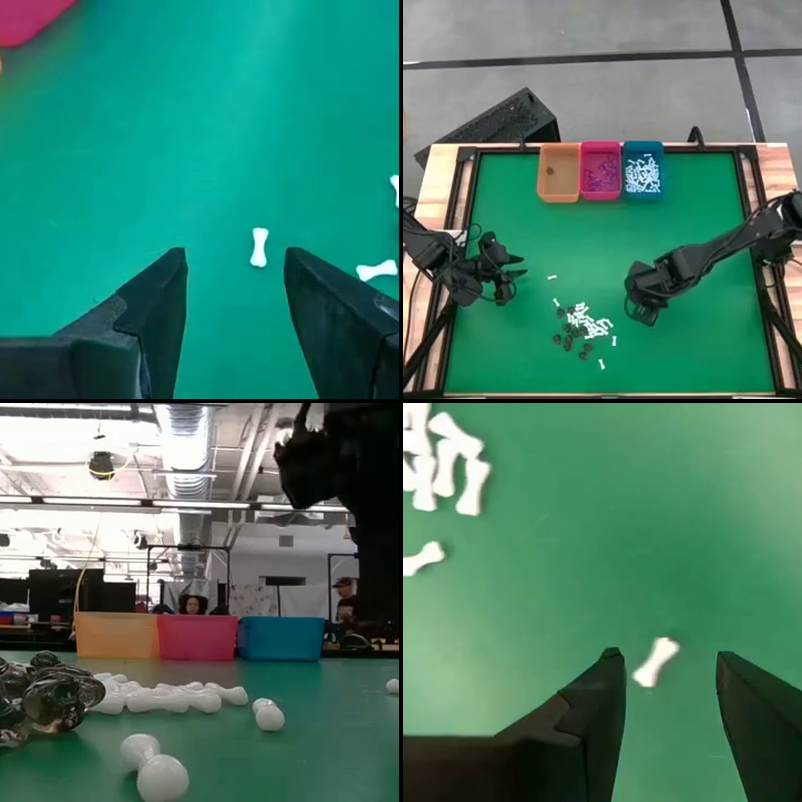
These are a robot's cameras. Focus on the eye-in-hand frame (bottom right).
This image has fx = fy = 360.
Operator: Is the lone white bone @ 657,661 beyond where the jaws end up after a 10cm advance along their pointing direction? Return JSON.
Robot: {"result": false}
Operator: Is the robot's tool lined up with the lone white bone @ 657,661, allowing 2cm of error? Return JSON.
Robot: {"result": false}
